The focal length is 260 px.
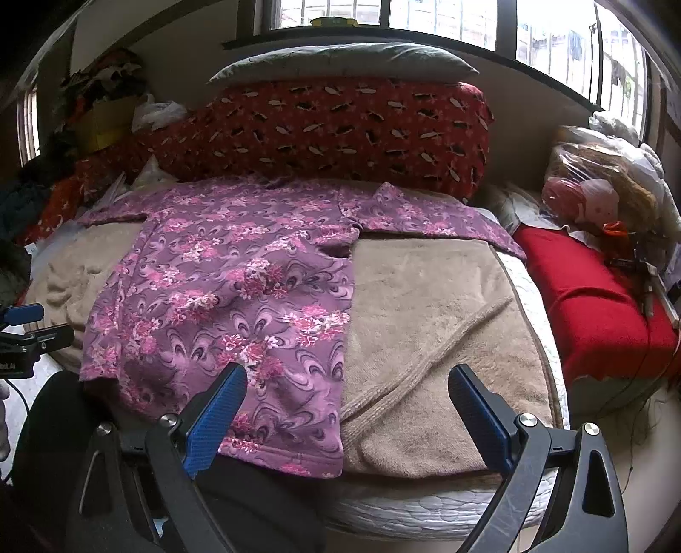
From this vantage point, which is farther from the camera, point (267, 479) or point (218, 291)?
point (218, 291)

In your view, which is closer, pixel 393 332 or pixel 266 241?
pixel 393 332

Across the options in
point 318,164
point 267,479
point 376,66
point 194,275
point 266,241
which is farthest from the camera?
point 318,164

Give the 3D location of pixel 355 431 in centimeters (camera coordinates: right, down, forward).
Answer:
(0.9, 11.6, 19.3)

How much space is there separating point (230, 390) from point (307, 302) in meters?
0.193

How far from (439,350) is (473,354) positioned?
42mm

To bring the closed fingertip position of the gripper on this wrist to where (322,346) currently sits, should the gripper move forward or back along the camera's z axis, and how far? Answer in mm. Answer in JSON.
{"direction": "forward", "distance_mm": 114}

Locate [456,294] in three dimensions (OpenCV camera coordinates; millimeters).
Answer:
(140, 6, 307)

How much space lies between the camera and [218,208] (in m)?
0.442

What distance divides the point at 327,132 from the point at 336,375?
610mm

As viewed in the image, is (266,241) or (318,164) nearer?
(266,241)

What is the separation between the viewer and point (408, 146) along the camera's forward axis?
22.91 inches

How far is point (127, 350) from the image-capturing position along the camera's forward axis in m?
0.214

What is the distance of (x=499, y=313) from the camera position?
283mm

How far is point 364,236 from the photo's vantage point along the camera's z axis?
0.397m

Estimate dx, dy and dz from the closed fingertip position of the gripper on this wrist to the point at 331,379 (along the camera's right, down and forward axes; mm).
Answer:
(-12, 40, 87)

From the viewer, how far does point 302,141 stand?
2.023 feet

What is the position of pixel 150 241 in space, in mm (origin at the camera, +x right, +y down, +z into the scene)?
(-319, -79, 340)

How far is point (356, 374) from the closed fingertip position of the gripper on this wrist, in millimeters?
108

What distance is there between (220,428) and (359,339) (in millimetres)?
188

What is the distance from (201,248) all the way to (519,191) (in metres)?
0.933

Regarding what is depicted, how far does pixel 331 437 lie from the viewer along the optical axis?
17.5cm

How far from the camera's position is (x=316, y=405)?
192mm

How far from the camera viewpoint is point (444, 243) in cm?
39.2

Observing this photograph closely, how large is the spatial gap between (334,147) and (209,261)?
1.546 ft

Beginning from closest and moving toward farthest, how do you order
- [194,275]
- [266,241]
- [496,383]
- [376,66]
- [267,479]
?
1. [267,479]
2. [496,383]
3. [194,275]
4. [266,241]
5. [376,66]

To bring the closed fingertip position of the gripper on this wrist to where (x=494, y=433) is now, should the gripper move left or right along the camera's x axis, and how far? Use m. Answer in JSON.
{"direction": "right", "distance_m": 0.047}
